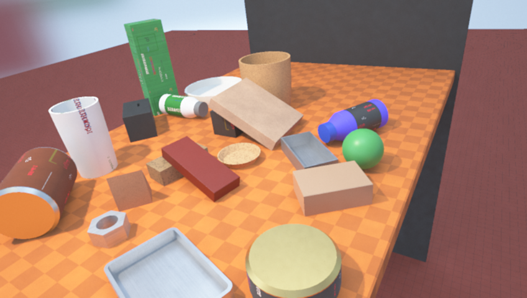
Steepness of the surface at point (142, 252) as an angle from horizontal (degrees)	89
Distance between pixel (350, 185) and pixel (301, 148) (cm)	15.6
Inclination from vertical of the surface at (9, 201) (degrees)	0
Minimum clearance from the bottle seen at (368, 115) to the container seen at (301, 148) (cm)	1.1
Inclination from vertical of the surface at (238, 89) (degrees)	61
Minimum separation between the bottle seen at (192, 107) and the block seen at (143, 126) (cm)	1.9
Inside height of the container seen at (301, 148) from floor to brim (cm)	2.0
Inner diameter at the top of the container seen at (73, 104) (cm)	6.1
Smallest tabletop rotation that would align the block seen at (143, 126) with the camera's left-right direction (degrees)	70
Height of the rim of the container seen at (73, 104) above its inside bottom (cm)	10.3
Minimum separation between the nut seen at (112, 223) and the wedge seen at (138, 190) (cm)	2.3
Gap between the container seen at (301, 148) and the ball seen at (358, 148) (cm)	1.0
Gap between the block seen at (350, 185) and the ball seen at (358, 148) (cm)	0.8
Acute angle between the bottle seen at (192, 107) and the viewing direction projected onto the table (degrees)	56
